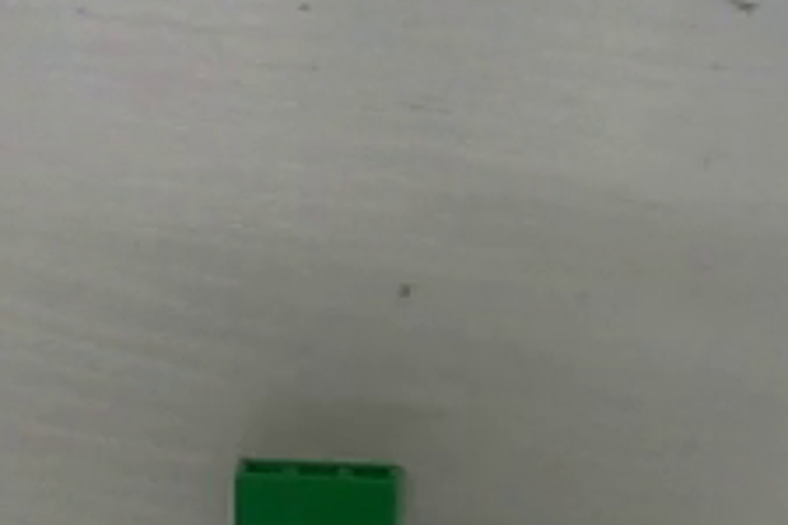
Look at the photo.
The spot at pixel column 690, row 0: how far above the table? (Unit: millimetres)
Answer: 0 mm.
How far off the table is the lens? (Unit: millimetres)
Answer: 196 mm.
